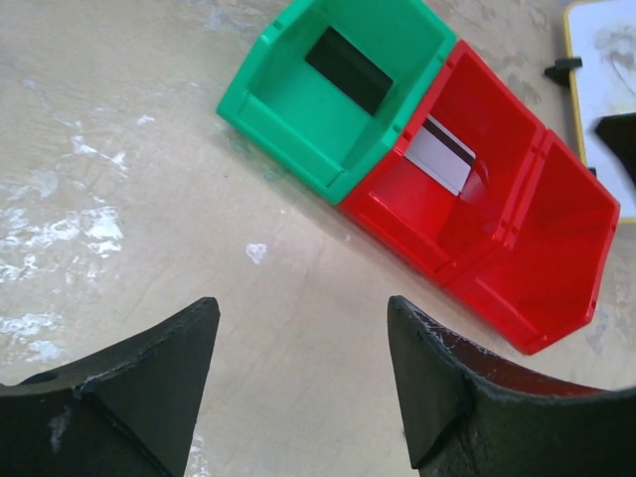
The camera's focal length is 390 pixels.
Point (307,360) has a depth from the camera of 0.31 meters.
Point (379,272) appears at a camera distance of 0.36 meters.
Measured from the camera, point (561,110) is 0.51 meters away.
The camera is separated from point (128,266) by 0.28 meters.
